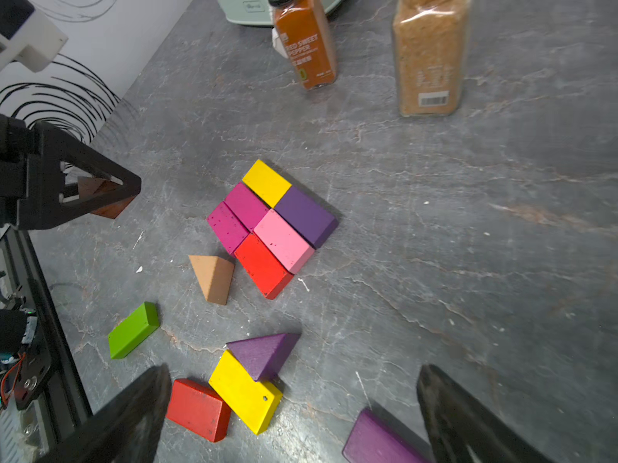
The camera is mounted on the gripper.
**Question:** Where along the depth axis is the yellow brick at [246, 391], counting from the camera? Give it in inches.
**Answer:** 8.2 in

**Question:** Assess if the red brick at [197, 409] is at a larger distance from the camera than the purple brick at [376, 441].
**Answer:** yes

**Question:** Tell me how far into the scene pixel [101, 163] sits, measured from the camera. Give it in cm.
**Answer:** 19.5 cm

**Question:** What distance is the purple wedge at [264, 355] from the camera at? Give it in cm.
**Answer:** 19.8 cm

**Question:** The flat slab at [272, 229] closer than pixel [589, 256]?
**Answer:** no

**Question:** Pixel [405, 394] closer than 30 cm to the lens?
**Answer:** yes

